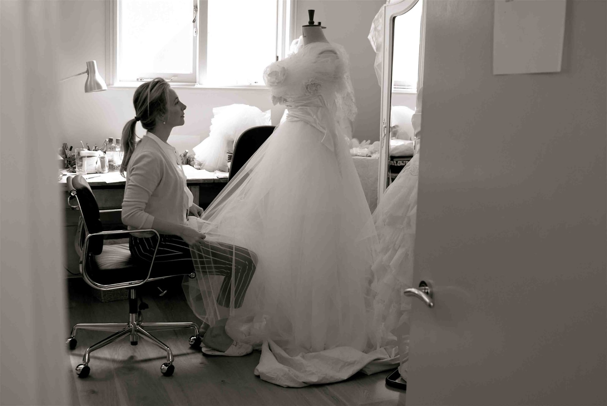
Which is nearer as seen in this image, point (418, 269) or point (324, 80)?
point (418, 269)

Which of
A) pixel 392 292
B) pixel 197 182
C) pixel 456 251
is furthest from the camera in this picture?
pixel 197 182

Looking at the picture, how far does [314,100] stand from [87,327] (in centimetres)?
156

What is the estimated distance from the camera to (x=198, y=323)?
3.38 m

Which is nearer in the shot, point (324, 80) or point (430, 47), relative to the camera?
point (430, 47)

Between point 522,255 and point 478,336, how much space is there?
194 mm

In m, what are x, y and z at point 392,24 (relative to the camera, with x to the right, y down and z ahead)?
(0.52, -1.04, 3.48)

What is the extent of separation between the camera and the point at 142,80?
14.6 feet

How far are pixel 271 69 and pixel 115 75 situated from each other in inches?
67.0

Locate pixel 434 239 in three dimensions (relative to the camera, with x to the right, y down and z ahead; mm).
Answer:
(268, 75, 1229)

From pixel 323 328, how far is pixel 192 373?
63 centimetres

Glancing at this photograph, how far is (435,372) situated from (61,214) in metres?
0.80

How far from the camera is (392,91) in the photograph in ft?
11.4

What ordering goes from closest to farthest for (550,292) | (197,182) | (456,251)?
(550,292)
(456,251)
(197,182)

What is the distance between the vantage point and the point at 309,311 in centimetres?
283

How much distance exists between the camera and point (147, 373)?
8.80ft

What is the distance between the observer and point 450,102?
1155 mm

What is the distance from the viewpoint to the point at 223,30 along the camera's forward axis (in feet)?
15.4

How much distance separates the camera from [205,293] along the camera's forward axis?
2826mm

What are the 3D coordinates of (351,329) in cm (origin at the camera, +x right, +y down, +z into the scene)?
(23, 61, 287)

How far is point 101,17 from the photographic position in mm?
4184

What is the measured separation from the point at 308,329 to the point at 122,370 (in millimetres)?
861

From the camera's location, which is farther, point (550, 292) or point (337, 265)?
point (337, 265)
